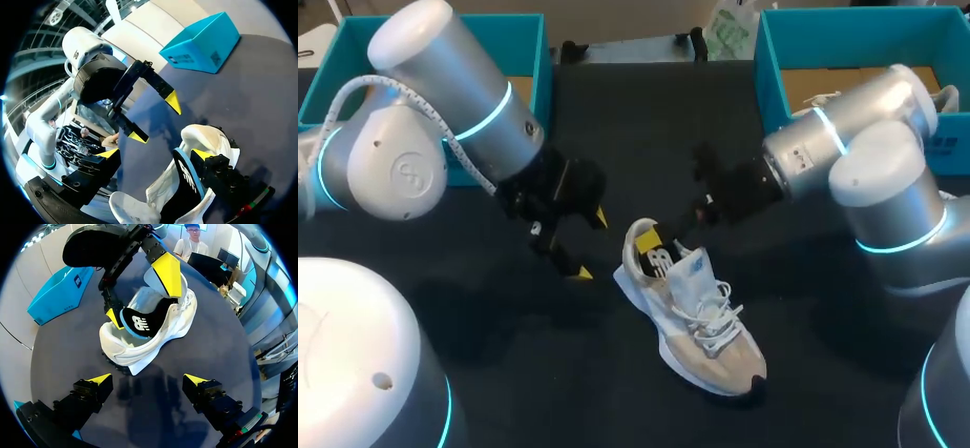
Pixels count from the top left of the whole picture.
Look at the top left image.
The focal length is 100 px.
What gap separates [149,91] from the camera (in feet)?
2.285

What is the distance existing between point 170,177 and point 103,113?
7.982 ft

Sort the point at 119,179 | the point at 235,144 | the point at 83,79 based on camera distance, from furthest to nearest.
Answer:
the point at 119,179
the point at 235,144
the point at 83,79

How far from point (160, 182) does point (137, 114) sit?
0.551 metres

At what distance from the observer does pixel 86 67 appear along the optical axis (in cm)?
9.1

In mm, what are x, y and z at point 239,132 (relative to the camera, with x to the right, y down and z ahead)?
(167, 36, 142)

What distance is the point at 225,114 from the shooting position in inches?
7.34

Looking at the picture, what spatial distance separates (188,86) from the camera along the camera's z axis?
1.177ft

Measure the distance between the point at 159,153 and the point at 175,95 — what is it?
0.215 meters

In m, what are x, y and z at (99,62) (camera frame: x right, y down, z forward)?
(-0.076, -0.070, 0.102)

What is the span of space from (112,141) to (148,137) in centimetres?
183.6

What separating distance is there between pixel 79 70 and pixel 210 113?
28.0cm

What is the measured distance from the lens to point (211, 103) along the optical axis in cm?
23.5

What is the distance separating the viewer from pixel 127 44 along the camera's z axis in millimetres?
1406

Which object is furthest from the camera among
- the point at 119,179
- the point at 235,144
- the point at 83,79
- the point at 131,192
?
the point at 119,179

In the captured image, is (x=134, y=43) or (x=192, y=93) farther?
(x=134, y=43)

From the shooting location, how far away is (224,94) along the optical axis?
212 mm

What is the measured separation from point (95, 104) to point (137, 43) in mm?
1668

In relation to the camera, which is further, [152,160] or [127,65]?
[127,65]

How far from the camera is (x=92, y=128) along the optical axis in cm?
231.0

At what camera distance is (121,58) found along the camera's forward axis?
142.5cm

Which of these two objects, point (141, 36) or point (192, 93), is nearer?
point (192, 93)

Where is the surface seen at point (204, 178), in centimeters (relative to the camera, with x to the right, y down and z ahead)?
(4.3, 5.5, 6.5)
